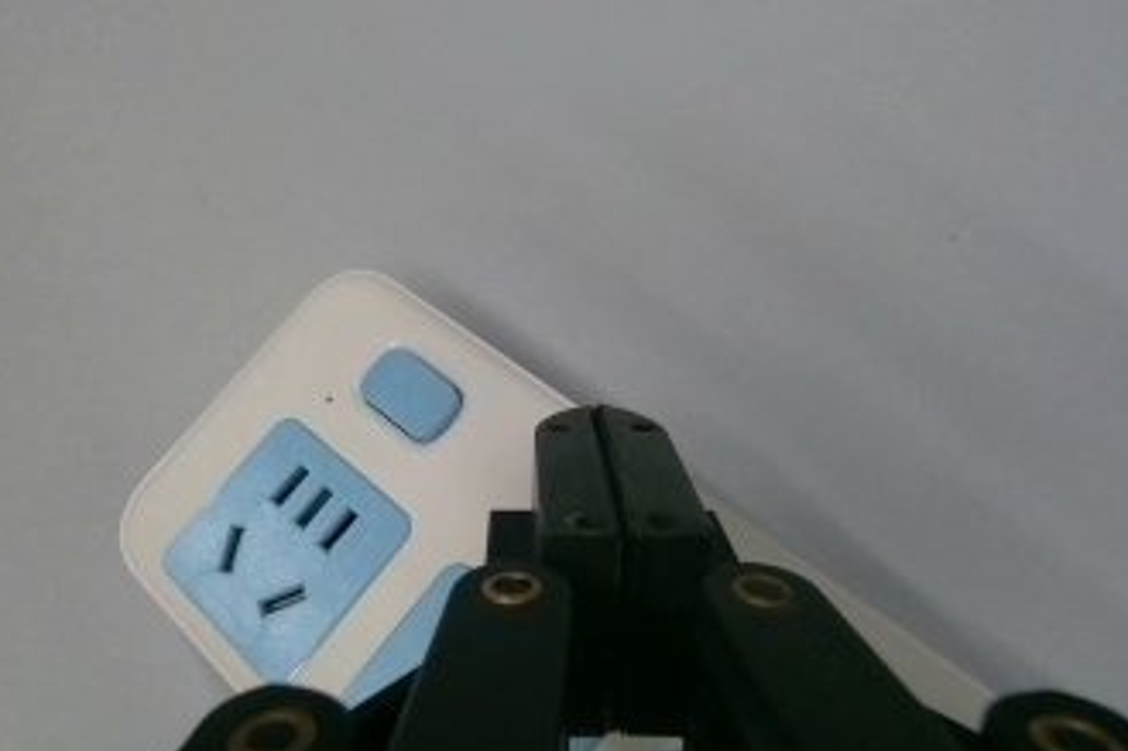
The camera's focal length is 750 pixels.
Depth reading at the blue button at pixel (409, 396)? About 129 mm.
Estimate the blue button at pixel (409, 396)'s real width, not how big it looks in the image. About 11 mm.
